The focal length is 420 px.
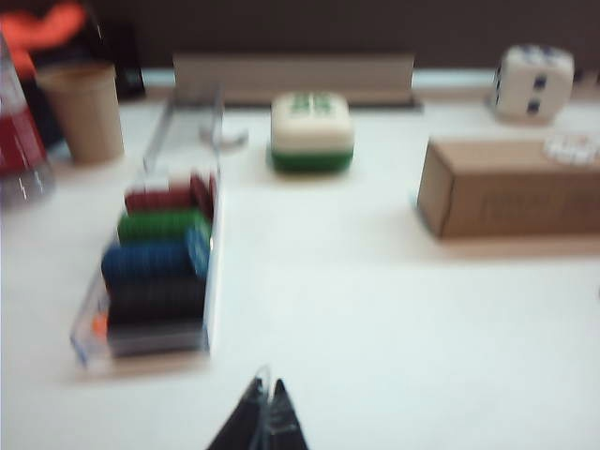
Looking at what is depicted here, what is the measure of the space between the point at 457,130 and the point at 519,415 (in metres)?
0.403

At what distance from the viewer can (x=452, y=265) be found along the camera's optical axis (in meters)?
0.328

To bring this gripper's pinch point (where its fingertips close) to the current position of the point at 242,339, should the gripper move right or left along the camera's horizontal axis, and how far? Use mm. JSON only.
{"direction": "left", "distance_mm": 32}

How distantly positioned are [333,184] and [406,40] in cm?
36.6

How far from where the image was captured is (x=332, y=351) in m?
0.260

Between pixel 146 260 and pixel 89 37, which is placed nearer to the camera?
pixel 146 260

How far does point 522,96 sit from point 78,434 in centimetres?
59.1

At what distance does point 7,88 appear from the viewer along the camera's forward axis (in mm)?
341

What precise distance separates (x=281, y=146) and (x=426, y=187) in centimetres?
14.7

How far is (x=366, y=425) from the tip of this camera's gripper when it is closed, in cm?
14.8

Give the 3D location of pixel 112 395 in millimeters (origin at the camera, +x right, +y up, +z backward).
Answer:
(-107, -93, -235)

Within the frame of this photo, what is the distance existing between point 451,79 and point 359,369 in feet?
2.030

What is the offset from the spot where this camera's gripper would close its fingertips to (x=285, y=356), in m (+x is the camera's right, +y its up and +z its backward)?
(-0.004, -0.041, -0.161)

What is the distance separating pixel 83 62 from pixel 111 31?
0.293ft

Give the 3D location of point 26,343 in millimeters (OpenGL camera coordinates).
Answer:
(-173, -72, -263)

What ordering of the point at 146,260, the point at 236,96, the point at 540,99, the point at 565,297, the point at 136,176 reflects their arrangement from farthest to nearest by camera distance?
1. the point at 236,96
2. the point at 540,99
3. the point at 136,176
4. the point at 565,297
5. the point at 146,260

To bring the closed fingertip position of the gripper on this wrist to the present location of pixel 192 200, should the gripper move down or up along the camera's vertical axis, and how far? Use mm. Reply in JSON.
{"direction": "up", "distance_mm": 59}

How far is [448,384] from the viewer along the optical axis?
242 mm

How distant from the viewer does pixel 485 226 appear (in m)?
0.344

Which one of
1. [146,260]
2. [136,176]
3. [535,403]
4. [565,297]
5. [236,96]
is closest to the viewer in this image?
[535,403]

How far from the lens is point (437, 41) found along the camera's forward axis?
2.206ft

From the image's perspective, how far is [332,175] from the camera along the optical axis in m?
0.449

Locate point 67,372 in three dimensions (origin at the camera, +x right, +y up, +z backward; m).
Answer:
(-0.138, -0.084, -0.246)

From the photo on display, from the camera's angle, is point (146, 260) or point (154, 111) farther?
point (154, 111)

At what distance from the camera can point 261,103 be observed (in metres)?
0.632

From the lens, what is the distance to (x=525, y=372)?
249mm

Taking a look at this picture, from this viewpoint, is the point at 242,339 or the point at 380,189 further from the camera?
the point at 380,189
